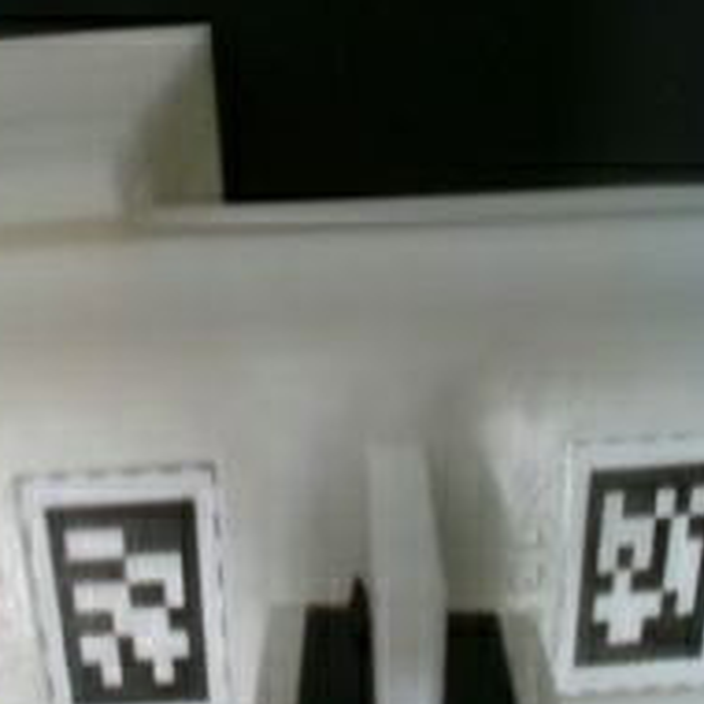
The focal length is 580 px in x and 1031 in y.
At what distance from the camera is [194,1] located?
11.8 centimetres

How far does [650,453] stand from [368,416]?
0.052m

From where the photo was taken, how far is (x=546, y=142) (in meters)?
0.127

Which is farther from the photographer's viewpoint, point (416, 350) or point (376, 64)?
point (376, 64)

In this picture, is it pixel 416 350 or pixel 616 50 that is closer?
pixel 416 350

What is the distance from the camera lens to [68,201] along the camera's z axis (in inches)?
2.76

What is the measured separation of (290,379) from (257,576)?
0.024 metres

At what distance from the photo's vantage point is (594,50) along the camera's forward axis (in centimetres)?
12.3

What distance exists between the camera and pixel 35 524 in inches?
4.26

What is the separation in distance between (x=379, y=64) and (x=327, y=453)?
48 mm

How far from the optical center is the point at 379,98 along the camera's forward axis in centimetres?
12.3

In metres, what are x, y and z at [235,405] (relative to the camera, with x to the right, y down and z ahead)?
(-0.020, 0.005, 0.103)

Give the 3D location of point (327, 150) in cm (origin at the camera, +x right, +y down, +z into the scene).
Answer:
(-0.5, -2.5, 12.6)

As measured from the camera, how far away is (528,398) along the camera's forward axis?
104mm

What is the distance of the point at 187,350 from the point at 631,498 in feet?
0.270

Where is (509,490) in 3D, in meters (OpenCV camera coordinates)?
(0.029, 0.014, 0.108)

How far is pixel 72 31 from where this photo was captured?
0.118 m

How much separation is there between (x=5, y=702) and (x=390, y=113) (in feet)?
0.334

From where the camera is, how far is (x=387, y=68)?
4.80 inches

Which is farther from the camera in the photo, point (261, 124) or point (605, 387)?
point (261, 124)

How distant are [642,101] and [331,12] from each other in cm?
6.8
